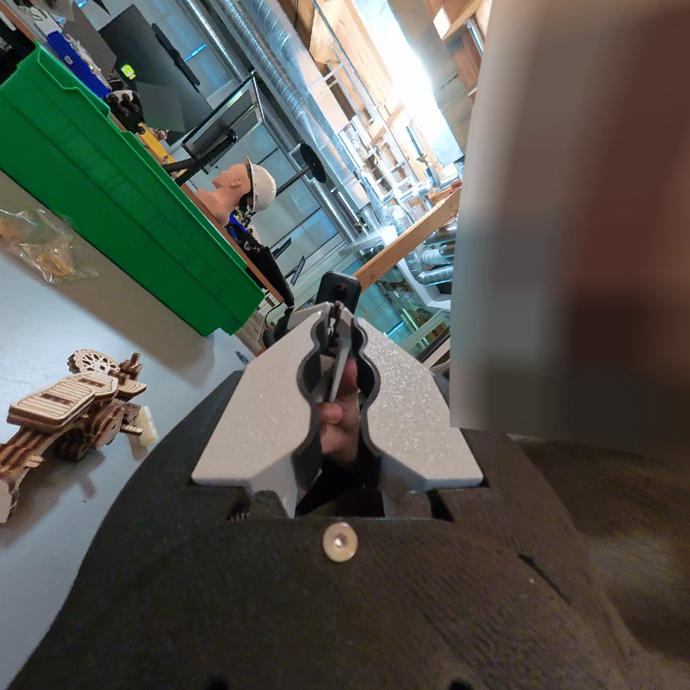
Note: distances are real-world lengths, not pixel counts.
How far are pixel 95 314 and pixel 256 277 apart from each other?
57.53 inches

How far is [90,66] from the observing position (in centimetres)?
193.3

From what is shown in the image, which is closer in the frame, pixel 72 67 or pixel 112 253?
pixel 112 253

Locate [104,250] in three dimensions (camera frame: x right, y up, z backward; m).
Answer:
(-0.260, 0.102, -0.313)

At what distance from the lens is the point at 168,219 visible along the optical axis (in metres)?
0.316

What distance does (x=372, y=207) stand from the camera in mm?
4841

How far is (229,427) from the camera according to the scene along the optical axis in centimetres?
7.6

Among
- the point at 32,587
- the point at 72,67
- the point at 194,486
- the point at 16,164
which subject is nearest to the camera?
the point at 194,486

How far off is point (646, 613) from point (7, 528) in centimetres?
26.9

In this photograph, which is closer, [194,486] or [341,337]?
[194,486]

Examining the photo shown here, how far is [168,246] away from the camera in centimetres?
32.8

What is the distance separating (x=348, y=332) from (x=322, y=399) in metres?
0.074

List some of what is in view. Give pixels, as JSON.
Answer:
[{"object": "pale plastic block", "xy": [147, 425]}]

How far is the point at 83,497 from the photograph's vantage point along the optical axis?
0.128 metres

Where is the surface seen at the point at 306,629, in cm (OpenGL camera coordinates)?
(-0.5, -4.0, -4.1)

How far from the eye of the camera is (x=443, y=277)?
3.845 metres

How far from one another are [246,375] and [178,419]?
168 millimetres

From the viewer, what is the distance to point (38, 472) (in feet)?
0.395
